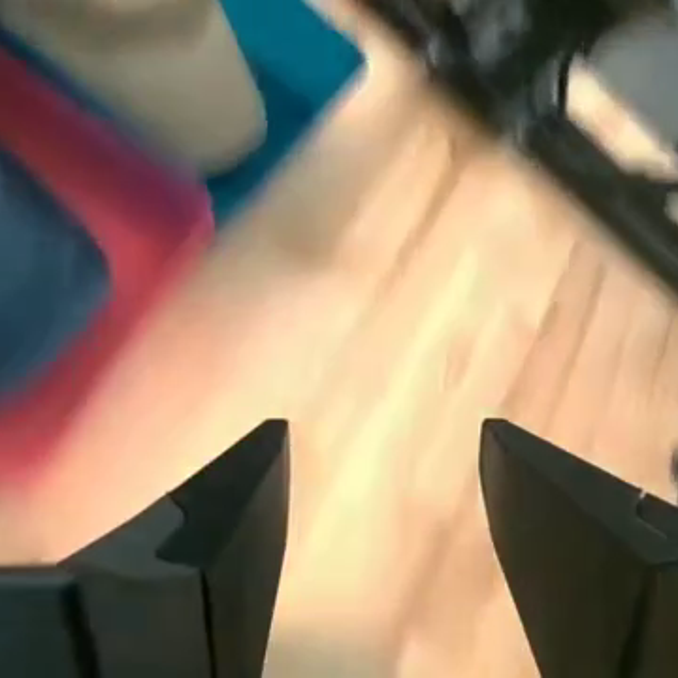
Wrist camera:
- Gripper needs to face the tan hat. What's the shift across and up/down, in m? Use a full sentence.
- Before approaching the tan hat, the arm must first move 0.107 m left and 0.089 m up.
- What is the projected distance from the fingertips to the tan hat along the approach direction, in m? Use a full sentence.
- For the fingertips to be even with the tan hat, the arm must advance 0.252 m.
